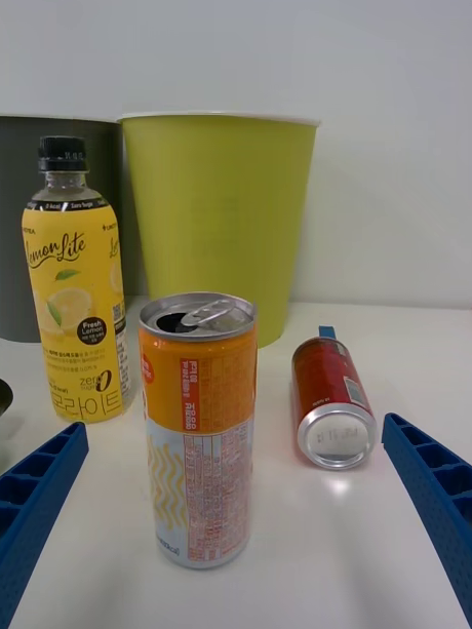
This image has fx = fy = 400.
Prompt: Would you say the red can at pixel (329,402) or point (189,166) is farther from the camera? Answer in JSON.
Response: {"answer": "point (189,166)"}

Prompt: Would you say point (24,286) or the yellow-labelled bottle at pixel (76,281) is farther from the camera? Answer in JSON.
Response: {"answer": "point (24,286)"}

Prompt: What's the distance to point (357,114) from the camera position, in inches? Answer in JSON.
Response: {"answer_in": 19}

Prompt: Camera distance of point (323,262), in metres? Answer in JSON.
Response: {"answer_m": 0.56}

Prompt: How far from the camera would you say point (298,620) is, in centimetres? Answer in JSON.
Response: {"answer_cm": 18}

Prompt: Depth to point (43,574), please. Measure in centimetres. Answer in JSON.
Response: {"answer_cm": 20}

